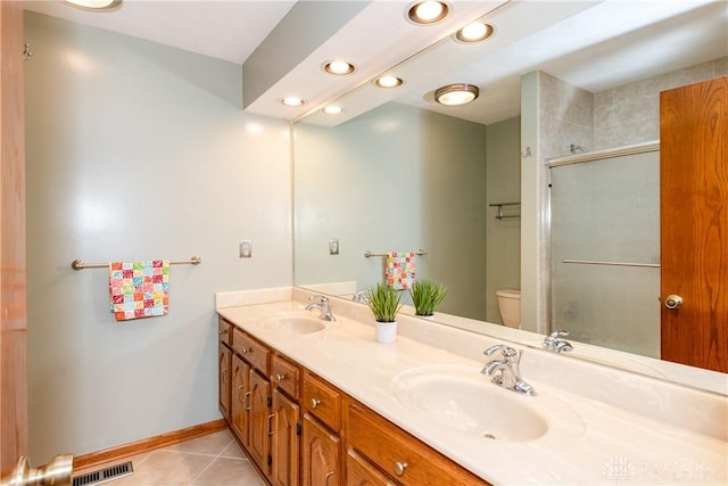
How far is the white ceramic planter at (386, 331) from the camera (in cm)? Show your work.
Edges: (386, 321), (386, 343)
True size ≈ 9.5 cm
Size in the image = 343 − 321 = 22 px
Focal length ≈ 370 px
Depth = focal length × true size ÷ size in the image = 370 × 9.5 ÷ 22 = 159.8 cm
